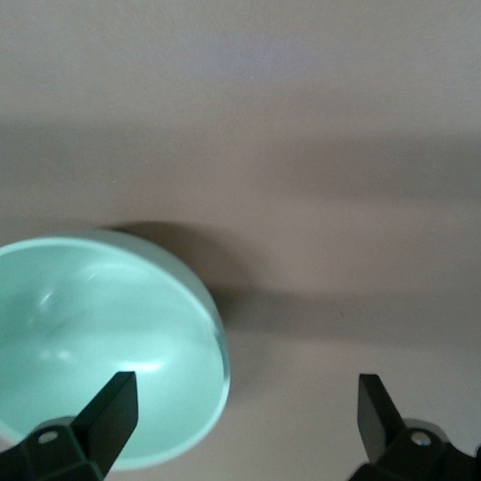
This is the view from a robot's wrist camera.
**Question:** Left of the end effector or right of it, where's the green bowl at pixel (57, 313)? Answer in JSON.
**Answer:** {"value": "left"}

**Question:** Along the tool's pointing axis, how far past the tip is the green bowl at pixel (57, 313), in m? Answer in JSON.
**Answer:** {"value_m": 0.067}

